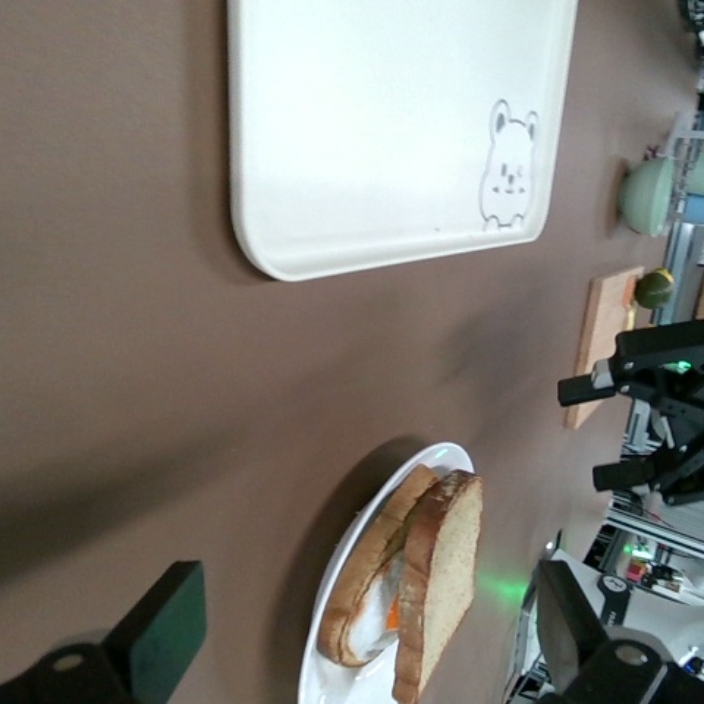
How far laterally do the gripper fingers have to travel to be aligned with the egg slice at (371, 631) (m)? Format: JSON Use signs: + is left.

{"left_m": 0.014}

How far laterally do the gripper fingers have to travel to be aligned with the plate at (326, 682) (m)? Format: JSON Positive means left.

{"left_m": 0.044}

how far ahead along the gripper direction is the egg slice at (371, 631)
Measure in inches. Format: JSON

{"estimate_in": 8.0}

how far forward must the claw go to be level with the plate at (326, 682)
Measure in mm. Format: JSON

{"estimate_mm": 193}

